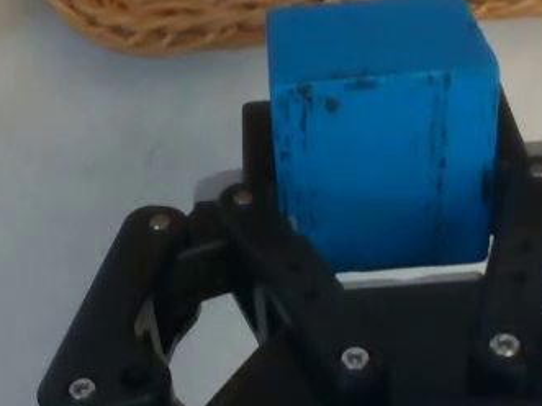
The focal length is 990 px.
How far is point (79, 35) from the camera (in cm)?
39.5
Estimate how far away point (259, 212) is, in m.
0.18
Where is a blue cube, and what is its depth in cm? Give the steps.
Pixel: (385, 85)
Edges: (273, 141), (497, 125)
Size in pixels = √((497 - 273)² + (141 - 125)²) = 225 px
Physical size ≈ 4.2 cm
Distance = focal length · physical size / size in pixels = 990 · 4.2 / 225 = 18.5 cm
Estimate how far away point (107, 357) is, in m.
0.16
